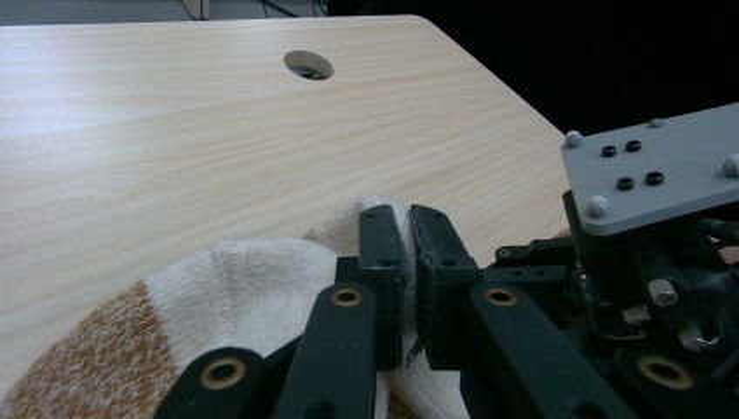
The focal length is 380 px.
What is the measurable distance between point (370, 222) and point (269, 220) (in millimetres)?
154

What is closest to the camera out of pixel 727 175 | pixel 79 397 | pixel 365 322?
pixel 365 322

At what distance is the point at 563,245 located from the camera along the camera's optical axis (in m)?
0.179

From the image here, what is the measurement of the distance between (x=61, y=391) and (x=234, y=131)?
19.0 centimetres

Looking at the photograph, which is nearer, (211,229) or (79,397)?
(79,397)

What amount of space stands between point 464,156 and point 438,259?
0.295 meters

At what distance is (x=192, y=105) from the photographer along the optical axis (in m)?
0.283

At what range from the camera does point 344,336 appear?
6.1cm

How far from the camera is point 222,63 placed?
12.82 inches

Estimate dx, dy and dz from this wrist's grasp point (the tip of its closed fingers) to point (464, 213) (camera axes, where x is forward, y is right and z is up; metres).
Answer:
(0.198, 0.068, 0.004)

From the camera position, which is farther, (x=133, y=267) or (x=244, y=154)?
(x=244, y=154)

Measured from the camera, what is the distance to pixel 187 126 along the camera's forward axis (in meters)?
0.270

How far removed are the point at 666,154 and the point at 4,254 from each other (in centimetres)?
27.7

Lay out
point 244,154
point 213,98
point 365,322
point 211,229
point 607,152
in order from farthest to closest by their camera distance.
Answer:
point 213,98
point 244,154
point 211,229
point 607,152
point 365,322

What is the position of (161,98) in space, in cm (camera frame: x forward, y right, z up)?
(27.8, -15.4, 8.2)

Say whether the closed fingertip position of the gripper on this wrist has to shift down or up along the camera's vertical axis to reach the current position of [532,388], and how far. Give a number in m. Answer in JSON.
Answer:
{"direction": "down", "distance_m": 0.016}

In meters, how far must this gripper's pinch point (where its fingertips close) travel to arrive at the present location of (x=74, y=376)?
0.136

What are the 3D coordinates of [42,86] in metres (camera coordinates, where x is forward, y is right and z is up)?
(0.249, -0.217, 0.082)

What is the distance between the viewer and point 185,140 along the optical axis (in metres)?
0.261

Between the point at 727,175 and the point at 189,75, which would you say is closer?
the point at 727,175

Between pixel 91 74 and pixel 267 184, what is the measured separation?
0.501 feet

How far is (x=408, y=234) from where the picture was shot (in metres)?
0.108

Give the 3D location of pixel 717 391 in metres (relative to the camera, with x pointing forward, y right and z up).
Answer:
(0.052, 0.048, -0.025)

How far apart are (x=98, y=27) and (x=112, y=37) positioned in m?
0.015

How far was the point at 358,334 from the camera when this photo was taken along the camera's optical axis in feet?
0.202

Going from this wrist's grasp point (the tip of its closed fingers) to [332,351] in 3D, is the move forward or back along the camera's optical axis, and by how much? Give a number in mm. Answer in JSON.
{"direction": "back", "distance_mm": 56}

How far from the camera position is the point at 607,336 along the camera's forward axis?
5.13 inches
